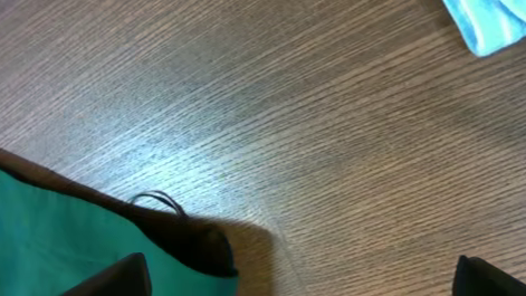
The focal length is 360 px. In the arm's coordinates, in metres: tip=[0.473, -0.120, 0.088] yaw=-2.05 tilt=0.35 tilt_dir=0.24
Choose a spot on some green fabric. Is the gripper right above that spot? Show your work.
Green fabric: at (39, 239)
Spot straight below the gripper: (355, 178)
Offset right in the picture ≈ -0.221 m
Offset up in the picture ≈ -0.062 m
Picture right, in the arm's axes = (cos(yaw), sin(yaw)) = (cos(-2.05), sin(-2.05)) = (-0.461, -0.887)
Picture up, in the arm's axes = (-sin(yaw), cos(yaw)) = (0.887, -0.461)
Move = offset right × picture right + offset up × picture up = -0.221 × (-0.461, -0.887) + (-0.062) × (0.887, -0.461) = (0.047, 0.225) m
Goal = tip + move = (0.473, -0.120) + (0.047, 0.225) = (0.520, 0.105) m
Length of the move = √(0.047² + 0.225²) = 0.230 m
Lined up (within 0.02 m)? 0.230 ≥ 0.02, so no
